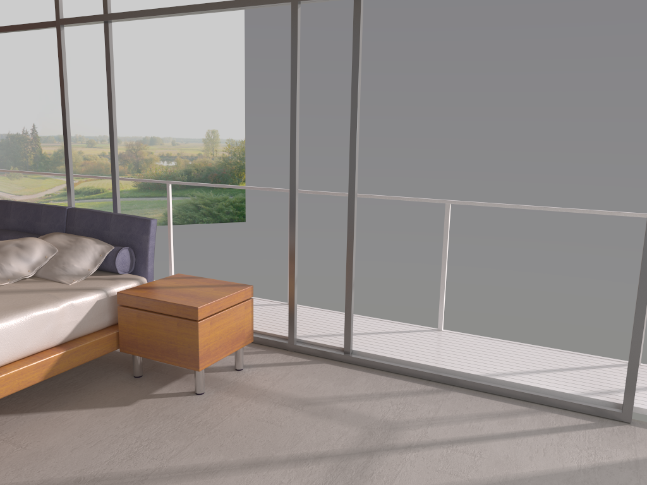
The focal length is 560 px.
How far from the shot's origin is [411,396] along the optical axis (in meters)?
3.37

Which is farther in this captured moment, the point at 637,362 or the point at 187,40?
the point at 187,40

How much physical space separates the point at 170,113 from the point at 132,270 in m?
20.6

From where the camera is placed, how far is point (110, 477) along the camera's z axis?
252 centimetres

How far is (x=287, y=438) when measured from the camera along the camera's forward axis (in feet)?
9.44

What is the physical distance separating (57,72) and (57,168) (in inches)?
143

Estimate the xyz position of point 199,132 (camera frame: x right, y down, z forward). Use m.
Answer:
(-5.25, -4.64, 23.71)

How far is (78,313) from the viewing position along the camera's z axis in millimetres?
3305

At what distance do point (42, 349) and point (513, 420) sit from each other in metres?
2.65

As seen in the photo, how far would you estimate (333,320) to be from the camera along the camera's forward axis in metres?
4.51

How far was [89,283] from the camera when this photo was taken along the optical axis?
11.8ft

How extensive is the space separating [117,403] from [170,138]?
70.1 ft

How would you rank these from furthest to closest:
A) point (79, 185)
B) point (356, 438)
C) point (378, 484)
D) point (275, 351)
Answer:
point (79, 185) → point (275, 351) → point (356, 438) → point (378, 484)

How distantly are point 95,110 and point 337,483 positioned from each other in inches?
878

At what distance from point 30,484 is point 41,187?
71.2 ft

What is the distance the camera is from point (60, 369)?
124 inches

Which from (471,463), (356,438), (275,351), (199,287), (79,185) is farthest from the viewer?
(79,185)

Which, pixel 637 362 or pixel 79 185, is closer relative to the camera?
pixel 637 362

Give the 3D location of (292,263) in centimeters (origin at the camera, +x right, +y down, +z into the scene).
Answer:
(-22, 14, 391)

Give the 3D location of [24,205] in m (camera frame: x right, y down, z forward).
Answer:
(-2.38, -0.29, 4.46)

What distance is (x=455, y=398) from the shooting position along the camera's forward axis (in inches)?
132

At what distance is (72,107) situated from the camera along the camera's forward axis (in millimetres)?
21603

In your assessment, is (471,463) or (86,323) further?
(86,323)
